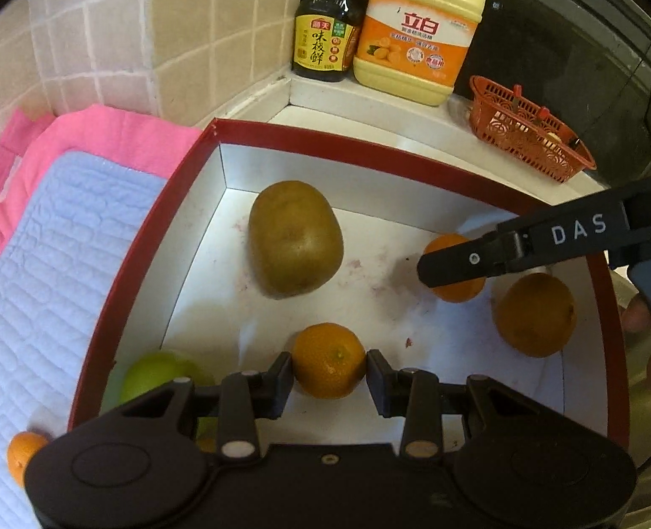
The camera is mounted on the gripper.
(1) Compute the depth difference, the red plastic basket at (526, 131) minus the red-rimmed white box at (354, 146). Give it in inches. Return JSON.
Solution: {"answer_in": 5.1}
(2) How far from the yellow detergent jug at (417, 43) is the spot at pixel (162, 179)? Give it in inches. Return JSON.
Solution: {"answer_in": 13.3}
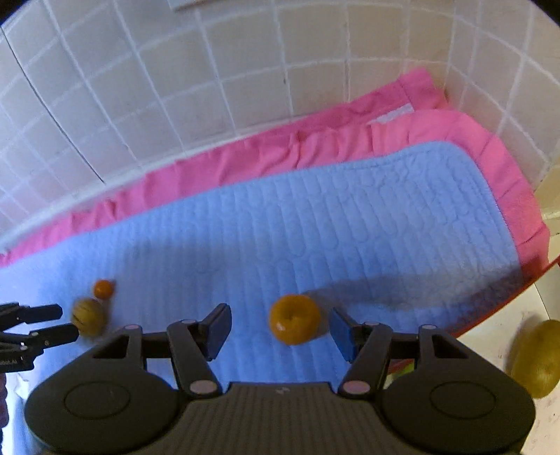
(3) How far from the melon at (88, 316) is the spot at pixel (342, 258)? Give it in inches. Return JSON.
Solution: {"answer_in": 10.5}
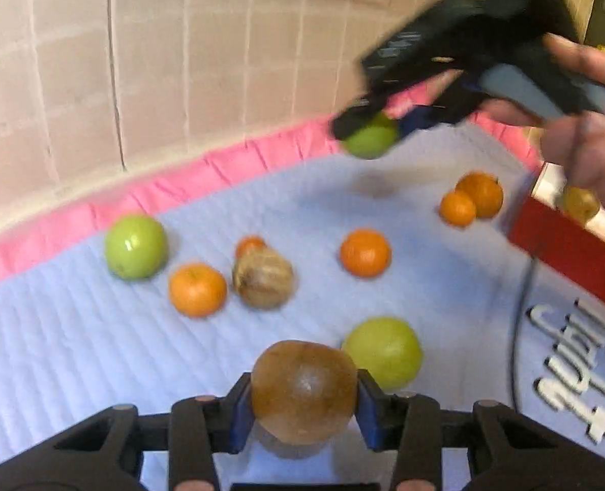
(4) How far from the pink cloth at (202, 178) is the brown round fruit at (303, 386)? Give it in inches. Return JSON.
Solution: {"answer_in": 12.6}
